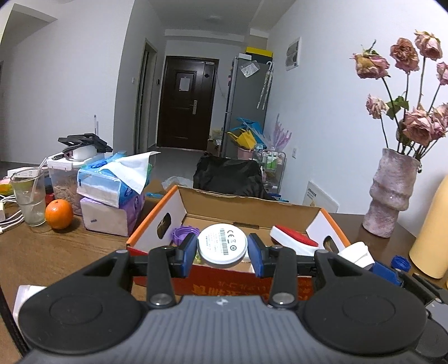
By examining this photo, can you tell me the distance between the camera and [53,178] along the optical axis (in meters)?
0.348

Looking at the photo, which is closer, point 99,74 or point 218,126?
point 99,74

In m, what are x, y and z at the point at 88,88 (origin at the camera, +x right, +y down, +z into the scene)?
(-1.714, -1.244, 2.044)

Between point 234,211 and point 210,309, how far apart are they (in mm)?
396

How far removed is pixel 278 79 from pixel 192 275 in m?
2.672

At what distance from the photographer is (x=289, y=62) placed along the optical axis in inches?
74.63

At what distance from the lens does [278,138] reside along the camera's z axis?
2212 mm

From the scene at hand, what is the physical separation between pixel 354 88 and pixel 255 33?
2.850 m

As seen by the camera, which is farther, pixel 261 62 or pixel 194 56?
pixel 194 56

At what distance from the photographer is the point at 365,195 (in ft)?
2.843

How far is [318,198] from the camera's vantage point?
4.269 ft

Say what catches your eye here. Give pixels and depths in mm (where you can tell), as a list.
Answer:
- white round puck (222, 244): 145 mm
- cardboard box (238, 209): 447 mm
- purple ring (183, 234)

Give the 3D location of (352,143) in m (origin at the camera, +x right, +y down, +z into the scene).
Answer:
(0.726, -0.245, 1.004)

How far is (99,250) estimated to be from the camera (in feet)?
0.996

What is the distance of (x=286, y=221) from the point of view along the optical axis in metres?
0.446

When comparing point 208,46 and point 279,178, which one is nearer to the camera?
point 279,178

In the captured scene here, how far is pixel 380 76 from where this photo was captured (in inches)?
10.40

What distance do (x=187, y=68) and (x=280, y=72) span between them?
2582mm
